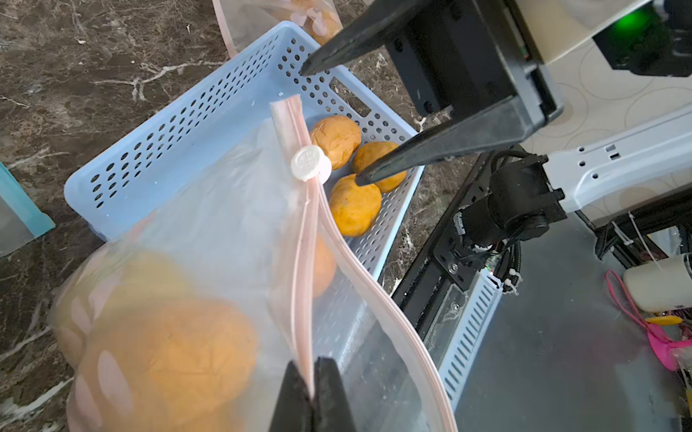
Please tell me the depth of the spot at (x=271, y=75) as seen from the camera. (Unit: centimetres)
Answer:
That's 49 cm.
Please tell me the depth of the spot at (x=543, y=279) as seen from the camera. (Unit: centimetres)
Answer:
That's 64 cm.
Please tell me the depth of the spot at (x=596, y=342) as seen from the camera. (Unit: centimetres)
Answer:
That's 64 cm.
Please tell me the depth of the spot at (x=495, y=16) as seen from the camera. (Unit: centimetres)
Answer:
That's 17 cm.
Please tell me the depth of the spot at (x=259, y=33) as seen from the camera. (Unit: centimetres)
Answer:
That's 46 cm.
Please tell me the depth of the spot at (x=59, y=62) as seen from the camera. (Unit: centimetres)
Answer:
That's 34 cm.
